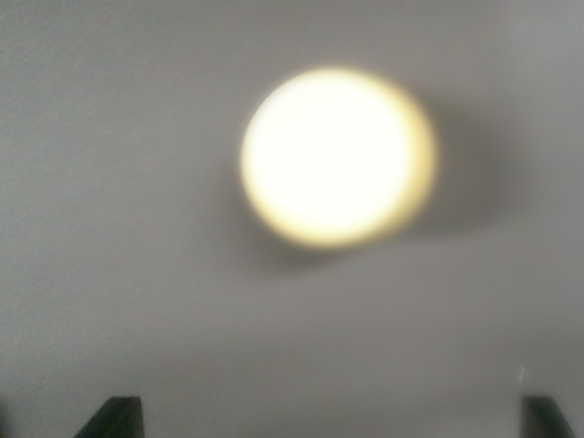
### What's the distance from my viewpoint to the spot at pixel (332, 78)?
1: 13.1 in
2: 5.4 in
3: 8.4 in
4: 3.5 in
3

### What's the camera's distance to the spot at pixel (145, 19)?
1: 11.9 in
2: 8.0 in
1

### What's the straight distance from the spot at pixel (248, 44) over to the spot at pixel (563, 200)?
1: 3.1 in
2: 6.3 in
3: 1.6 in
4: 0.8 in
2

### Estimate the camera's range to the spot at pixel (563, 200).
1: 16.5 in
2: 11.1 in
2

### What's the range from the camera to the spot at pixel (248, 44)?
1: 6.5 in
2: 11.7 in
2

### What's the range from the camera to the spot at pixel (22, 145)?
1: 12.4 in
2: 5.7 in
1

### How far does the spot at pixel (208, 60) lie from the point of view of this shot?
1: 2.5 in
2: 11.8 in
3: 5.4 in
2

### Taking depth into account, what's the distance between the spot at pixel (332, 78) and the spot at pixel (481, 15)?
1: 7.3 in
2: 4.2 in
2

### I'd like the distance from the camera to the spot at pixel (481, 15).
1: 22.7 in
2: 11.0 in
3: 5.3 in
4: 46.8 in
2

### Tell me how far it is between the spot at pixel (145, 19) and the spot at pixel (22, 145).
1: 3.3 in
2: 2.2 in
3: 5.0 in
1

